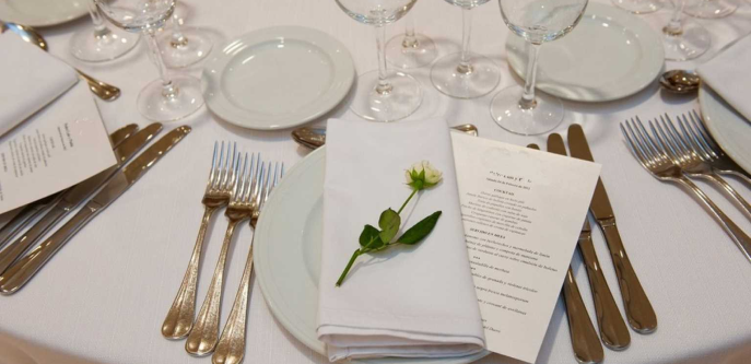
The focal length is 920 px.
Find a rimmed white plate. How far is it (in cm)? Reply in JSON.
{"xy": [278, 78], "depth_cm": 98.7}
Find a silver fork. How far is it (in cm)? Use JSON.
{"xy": [235, 216], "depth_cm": 84.1}
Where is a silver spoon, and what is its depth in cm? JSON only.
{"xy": [320, 134], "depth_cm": 89.8}
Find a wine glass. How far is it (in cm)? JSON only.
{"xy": [410, 47], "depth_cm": 103.0}
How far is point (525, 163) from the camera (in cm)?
82.1
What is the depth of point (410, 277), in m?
0.74
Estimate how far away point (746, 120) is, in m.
0.87
